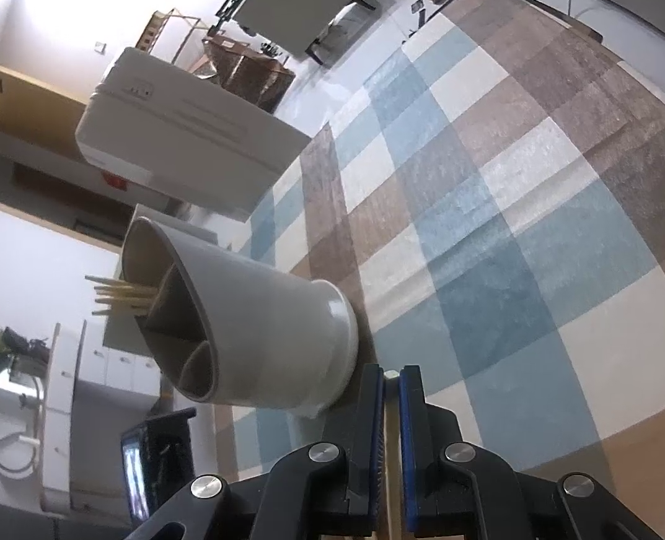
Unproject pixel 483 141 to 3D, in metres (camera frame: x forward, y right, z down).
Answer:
(0.249, 0.106, -0.094)

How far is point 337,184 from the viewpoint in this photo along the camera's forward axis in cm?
39.1

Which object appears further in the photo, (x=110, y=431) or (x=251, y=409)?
(x=110, y=431)

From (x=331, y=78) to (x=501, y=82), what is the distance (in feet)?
4.450

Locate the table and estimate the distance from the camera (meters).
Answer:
[598, 250], 0.161 meters

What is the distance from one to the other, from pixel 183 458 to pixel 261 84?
2.013 m

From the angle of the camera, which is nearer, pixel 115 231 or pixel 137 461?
pixel 137 461

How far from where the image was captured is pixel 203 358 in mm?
251

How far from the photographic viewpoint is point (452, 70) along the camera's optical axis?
301 millimetres

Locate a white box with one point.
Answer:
[184,132]

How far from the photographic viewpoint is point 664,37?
14.65 inches

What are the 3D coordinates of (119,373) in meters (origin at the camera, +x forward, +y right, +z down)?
(1.717, -1.125, 0.519)

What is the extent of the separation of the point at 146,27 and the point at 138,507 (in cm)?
271.6

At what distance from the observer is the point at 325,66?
5.065 ft

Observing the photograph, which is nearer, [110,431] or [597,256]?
[597,256]

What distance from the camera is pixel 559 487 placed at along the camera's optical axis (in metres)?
0.057

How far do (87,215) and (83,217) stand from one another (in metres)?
0.058

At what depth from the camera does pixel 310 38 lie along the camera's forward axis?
147.1cm

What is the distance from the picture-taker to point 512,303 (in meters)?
0.196
